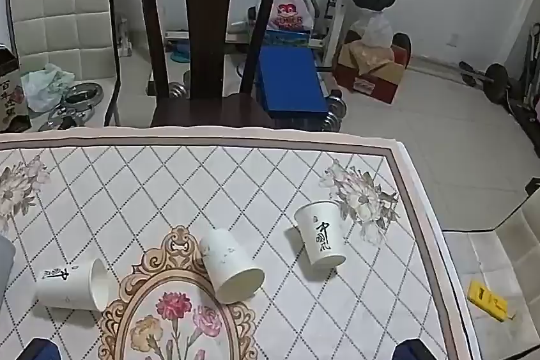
Would a person carrying the white printed cup at [82, 284] over to the plain white cup at [234, 275] have to move it toward the right or the left side of the photo? Format: JSON Answer: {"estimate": "right"}
Is the white printed cup at [82, 284] over 10 centimeters wide? Format: JSON Answer: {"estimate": false}
Is the plain white cup at [234, 275] narrow enough for a 10 centimeters grip? Format: JSON Answer: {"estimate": true}
